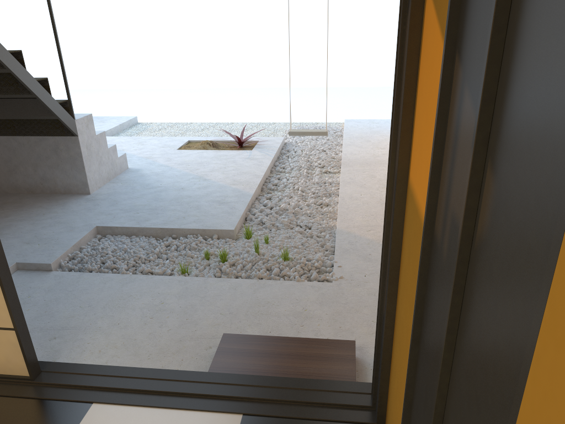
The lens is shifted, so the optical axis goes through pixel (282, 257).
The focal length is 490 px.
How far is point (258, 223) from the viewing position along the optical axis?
4.27 meters

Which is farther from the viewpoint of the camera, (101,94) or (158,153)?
(101,94)

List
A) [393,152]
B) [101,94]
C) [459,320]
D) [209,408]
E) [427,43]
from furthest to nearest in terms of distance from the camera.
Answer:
1. [101,94]
2. [209,408]
3. [393,152]
4. [427,43]
5. [459,320]

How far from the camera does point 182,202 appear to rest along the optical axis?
4.61 metres

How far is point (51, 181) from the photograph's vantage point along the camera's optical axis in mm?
4875

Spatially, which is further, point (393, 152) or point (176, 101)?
point (176, 101)

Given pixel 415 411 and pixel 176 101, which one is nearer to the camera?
pixel 415 411

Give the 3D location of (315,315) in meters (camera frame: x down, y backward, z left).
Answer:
(0.35, -2.93, -0.20)

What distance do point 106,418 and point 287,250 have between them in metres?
1.88

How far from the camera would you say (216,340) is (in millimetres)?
2727

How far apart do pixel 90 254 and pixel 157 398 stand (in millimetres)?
1992

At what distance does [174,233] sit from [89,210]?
3.24 feet

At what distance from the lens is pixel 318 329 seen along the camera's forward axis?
2.80m

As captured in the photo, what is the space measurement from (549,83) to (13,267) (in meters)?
3.75

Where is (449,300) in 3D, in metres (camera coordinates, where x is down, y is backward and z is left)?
(0.08, -0.86, -0.30)

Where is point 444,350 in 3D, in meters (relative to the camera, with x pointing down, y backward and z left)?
(0.17, -0.91, -0.30)

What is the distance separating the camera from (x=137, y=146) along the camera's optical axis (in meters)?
6.67

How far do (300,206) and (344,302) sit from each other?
5.96 ft

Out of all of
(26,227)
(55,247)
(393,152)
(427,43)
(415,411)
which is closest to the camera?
(427,43)

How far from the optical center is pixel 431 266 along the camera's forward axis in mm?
1171

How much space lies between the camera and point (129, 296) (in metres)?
3.18

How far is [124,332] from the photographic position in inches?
111

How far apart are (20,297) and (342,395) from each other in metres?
2.30
